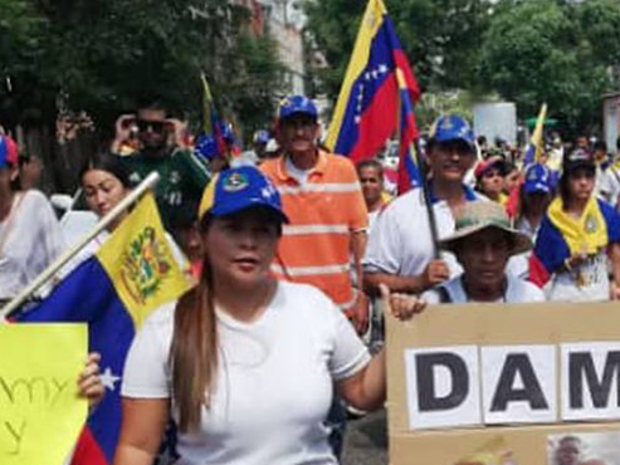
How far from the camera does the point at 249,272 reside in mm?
3569

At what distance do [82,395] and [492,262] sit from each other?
1.46m

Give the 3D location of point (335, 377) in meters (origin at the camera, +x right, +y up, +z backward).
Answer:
(0.06, -0.38, -3.70)

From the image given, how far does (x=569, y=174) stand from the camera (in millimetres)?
7942

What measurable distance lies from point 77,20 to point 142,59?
84cm

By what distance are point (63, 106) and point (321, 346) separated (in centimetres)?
1478

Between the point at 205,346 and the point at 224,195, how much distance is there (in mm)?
372

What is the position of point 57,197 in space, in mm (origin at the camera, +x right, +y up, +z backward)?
(-1682, 221, -9906)

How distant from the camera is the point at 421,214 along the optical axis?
19.8 feet

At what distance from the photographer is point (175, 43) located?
53.9 ft

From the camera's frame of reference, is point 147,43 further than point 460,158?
Yes

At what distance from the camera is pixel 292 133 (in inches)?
277

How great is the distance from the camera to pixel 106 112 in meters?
17.9

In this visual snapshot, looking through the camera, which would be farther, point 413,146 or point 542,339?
point 413,146

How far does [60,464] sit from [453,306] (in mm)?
1045

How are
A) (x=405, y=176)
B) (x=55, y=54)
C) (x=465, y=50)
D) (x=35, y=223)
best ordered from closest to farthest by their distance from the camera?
(x=35, y=223)
(x=405, y=176)
(x=55, y=54)
(x=465, y=50)

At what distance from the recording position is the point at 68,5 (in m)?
16.2

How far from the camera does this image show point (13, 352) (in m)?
3.57

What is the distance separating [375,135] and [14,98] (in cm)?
985

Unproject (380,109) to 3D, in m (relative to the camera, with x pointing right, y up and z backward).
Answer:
(0.36, 0.61, -7.24)

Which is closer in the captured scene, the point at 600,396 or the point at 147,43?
the point at 600,396

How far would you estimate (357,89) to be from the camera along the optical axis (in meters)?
7.33

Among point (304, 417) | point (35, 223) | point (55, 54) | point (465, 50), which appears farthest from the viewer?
point (465, 50)
